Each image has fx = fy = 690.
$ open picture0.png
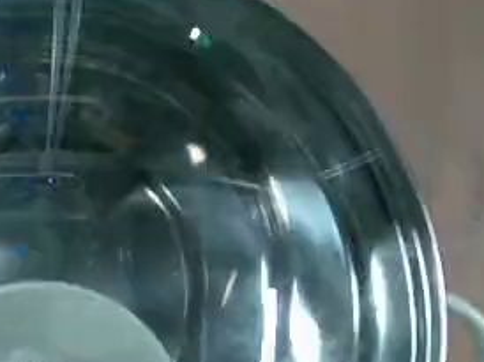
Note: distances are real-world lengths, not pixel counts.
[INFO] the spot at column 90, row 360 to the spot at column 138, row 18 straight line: 9.7 centimetres
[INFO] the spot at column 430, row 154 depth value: 35.2 centimetres
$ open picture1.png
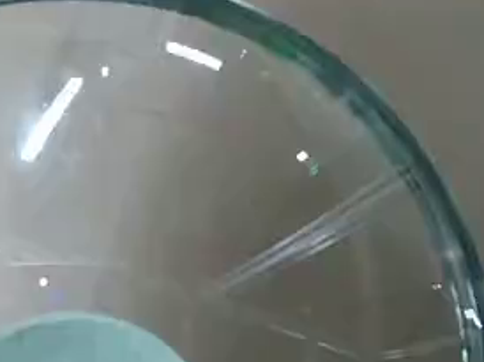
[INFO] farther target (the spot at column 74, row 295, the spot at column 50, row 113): The spot at column 74, row 295
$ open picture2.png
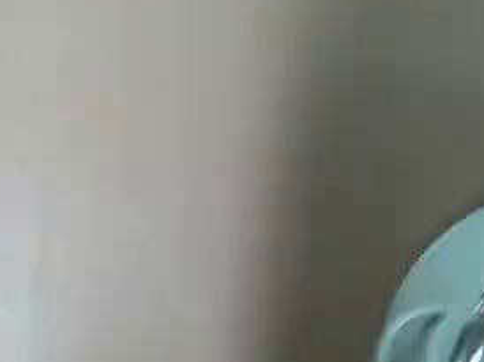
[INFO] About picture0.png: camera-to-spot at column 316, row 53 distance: 19.1 centimetres
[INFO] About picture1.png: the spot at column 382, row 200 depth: 19.9 centimetres
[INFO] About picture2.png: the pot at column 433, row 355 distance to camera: 43.3 centimetres
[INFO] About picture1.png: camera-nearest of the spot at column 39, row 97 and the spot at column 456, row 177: The spot at column 39, row 97
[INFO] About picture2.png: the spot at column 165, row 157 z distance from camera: 53.1 centimetres
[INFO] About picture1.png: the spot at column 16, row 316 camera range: 22.2 centimetres
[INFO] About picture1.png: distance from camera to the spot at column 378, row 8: 39.8 centimetres
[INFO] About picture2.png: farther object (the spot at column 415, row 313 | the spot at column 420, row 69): The spot at column 420, row 69
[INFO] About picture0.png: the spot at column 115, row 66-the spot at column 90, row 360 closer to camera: The spot at column 90, row 360
